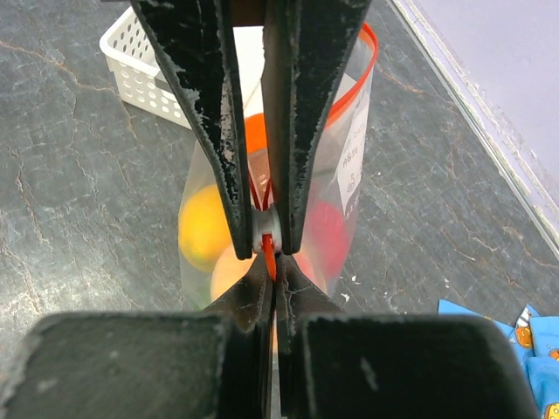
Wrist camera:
**Question:** Which one is closer to the lens, the spot at (37, 54) or the spot at (198, 59), in this image?
**Answer:** In the comparison between the spot at (37, 54) and the spot at (198, 59), the closer to the camera is the spot at (198, 59).

**Question:** Say which is more distant from the camera: the spot at (22, 83) or the spot at (209, 92).
**Answer:** In this photo, of the spot at (22, 83) and the spot at (209, 92), the more distant one is the spot at (22, 83).

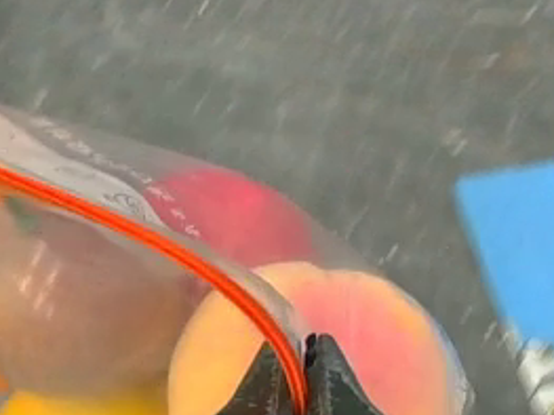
**Question:** Which one is closer to the lens, the spot at (397, 83) or the spot at (533, 308), in this image?
**Answer:** In the comparison between the spot at (397, 83) and the spot at (533, 308), the closer to the camera is the spot at (533, 308).

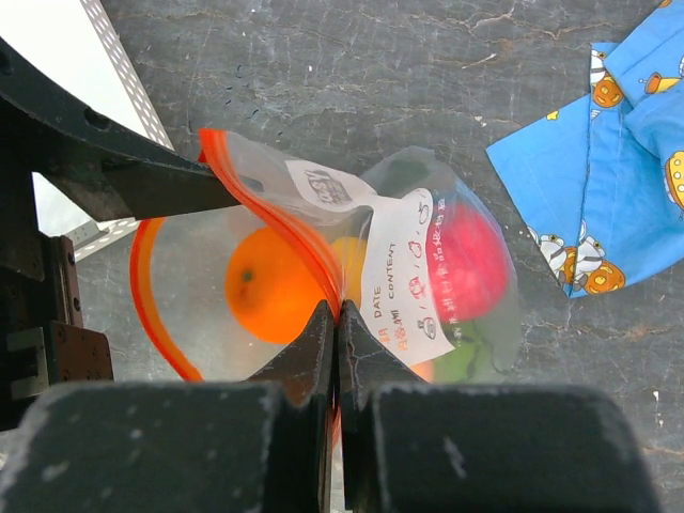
**Question:** Which one is closer to the lens, the spot at (59, 183) or the spot at (566, 285), in this image?
**Answer:** In the comparison between the spot at (59, 183) and the spot at (566, 285), the closer to the camera is the spot at (59, 183).

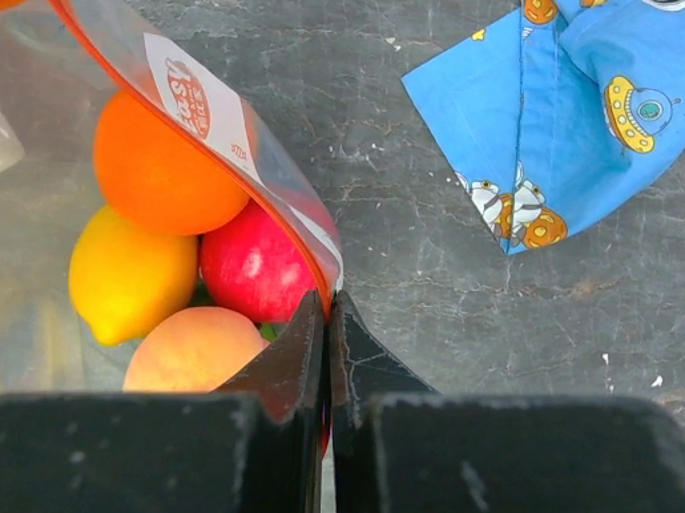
**Question:** Which one is closer to the lens, the spot at (113, 251) or the spot at (426, 198), in this image?
**Answer:** In the comparison between the spot at (113, 251) and the spot at (426, 198), the closer to the camera is the spot at (113, 251).

